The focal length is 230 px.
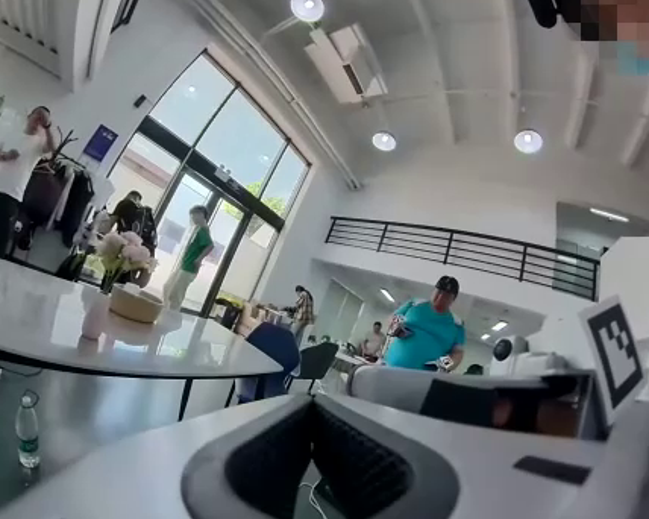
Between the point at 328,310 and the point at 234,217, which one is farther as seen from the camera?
the point at 328,310

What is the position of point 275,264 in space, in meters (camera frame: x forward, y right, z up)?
(5.058, -1.104, -0.112)

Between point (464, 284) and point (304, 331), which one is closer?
point (464, 284)

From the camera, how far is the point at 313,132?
5.033 meters

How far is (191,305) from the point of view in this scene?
3928mm

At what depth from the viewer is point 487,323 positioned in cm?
530.5

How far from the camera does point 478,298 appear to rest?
13.106 ft

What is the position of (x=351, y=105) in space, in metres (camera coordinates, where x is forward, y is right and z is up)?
(5.210, 0.690, 3.834)

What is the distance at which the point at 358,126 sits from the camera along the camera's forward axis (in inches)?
227.96

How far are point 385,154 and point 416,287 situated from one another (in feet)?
12.823

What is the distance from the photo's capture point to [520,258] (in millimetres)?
3823

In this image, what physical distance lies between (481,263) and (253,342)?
15.009 ft

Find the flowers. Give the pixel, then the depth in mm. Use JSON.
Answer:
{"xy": [123, 254], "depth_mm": 446}

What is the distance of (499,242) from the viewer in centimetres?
412.8

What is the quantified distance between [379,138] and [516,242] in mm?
3579

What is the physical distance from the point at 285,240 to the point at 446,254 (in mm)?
3513

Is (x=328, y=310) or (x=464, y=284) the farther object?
(x=328, y=310)

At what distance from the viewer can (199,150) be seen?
11.899 ft
